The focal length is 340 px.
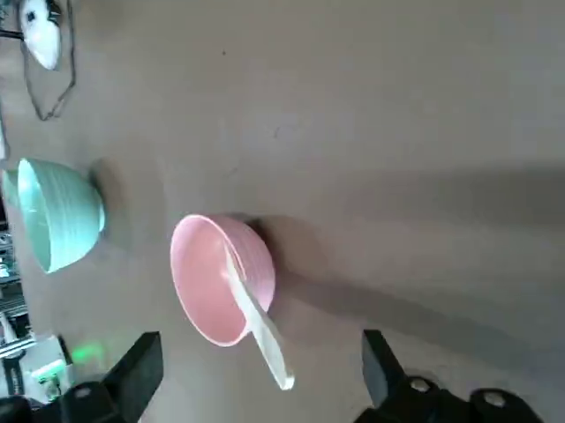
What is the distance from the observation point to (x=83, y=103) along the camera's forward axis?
0.61 metres

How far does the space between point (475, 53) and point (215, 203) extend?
10.59 inches

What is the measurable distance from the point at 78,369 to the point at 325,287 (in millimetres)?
1061

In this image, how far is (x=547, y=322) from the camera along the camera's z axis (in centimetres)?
17.8

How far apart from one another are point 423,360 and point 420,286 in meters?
0.05

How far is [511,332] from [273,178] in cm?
20.3

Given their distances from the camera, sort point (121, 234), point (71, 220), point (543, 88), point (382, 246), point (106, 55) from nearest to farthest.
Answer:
point (543, 88)
point (382, 246)
point (106, 55)
point (71, 220)
point (121, 234)

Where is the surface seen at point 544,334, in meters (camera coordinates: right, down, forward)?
(0.138, 0.065, 0.180)

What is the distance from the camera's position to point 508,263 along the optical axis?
186 millimetres

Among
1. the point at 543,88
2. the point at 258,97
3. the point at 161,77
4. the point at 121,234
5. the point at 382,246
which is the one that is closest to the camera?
the point at 543,88

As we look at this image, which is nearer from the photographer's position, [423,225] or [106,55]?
[423,225]

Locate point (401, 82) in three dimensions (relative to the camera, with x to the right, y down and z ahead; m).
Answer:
(0.073, -0.081, 0.211)

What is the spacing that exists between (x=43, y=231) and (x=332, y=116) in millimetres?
647

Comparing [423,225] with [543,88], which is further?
[423,225]

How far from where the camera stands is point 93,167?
62.7 centimetres

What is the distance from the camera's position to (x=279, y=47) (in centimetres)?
27.3

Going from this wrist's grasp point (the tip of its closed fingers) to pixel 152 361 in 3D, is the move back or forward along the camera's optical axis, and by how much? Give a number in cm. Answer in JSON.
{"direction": "back", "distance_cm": 2.8}

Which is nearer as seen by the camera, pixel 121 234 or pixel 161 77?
pixel 161 77

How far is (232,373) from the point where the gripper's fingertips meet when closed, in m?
0.29

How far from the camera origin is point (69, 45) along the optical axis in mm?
599

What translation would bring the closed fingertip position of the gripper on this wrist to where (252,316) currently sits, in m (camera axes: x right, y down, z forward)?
(-0.013, 0.016, 0.075)

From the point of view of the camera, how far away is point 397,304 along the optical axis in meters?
0.24

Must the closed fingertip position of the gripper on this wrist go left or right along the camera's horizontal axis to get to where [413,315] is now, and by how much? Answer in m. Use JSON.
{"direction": "right", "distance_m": 0.097}

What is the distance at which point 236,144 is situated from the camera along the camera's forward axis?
330 millimetres

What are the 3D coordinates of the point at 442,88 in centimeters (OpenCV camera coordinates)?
(9.1, -7.1, 19.4)

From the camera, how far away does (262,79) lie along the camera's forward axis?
29.2 cm

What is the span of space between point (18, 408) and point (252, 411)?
351 millimetres
